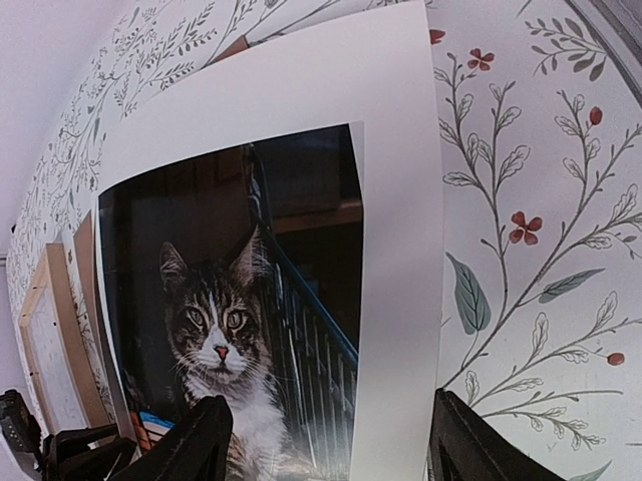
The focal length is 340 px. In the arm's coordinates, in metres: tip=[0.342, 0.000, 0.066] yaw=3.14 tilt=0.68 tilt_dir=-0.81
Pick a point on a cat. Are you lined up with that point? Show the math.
Cat: pixel (213, 308)
Going straight down, the gripper lands at: (392, 358)
Gap right in the picture: about -0.111 m
Gap up in the picture: about 0.015 m
Picture right, in the arm's axes = (cos(yaw), sin(yaw)) = (cos(3.14), sin(3.14)) = (-1.000, 0.002)
Picture up, in the arm's axes = (-sin(yaw), cos(yaw)) = (-0.002, -1.000)
Move = gap right * picture right + gap up * picture up = -0.111 * (-1.000, 0.002) + 0.015 * (-0.002, -1.000) = (0.111, -0.015) m
New position = tip + move = (0.342, 0.000) + (0.111, -0.015) = (0.453, -0.015) m
Length of the move = sqrt(0.111^2 + (-0.015)^2) = 0.112 m
Lined up (within 0.02 m)? 0.112 >= 0.02, so no
